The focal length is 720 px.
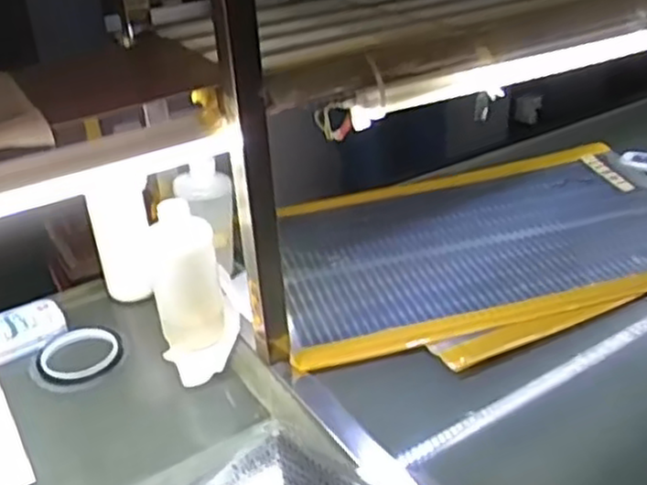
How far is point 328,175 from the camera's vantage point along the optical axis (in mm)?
2453

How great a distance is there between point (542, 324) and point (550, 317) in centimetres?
1.8

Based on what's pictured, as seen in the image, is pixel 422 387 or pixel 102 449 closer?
pixel 102 449

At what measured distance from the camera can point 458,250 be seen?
1.06 m

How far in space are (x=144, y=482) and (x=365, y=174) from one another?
1824mm

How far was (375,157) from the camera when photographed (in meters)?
2.36

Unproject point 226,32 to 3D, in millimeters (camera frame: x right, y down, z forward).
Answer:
(-84, -183, 627)

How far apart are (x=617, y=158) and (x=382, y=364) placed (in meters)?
0.66

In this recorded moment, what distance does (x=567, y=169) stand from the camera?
126.4cm

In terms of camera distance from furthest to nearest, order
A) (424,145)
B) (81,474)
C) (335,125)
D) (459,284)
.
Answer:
1. (424,145)
2. (459,284)
3. (335,125)
4. (81,474)

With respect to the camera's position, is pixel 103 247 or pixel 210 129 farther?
pixel 103 247

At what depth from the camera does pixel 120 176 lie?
2.846 feet

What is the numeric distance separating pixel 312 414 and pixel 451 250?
416 millimetres

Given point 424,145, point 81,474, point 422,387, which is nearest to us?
point 81,474

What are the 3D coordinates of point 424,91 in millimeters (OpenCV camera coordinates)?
(105, -157, 752)

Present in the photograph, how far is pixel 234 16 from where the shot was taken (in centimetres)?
63.1

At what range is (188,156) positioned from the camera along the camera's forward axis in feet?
2.88

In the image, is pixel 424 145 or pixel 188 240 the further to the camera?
pixel 424 145

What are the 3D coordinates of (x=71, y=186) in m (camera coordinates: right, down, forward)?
(-0.288, -0.064, 0.825)

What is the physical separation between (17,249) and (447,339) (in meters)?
0.97

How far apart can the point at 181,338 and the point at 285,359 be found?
12.4 centimetres

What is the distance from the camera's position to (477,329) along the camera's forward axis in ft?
2.76

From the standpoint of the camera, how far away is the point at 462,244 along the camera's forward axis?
1.07 meters
